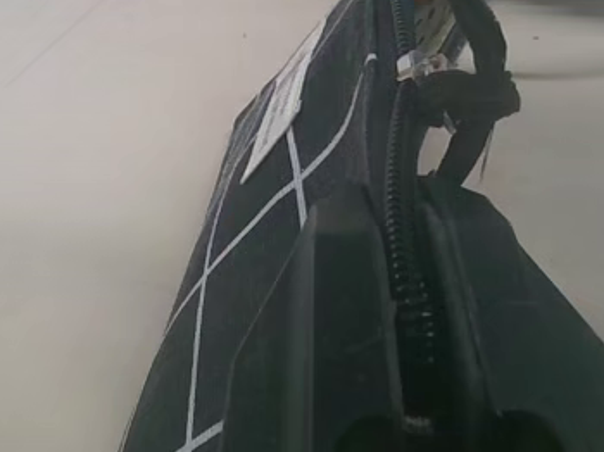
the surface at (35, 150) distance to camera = 0.326 m
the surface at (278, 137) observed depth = 0.171 m
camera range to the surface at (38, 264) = 0.257 m
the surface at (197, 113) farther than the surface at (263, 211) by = 0.170 m
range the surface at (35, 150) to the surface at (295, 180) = 0.225 m
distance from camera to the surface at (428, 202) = 0.081 m
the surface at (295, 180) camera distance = 0.140 m
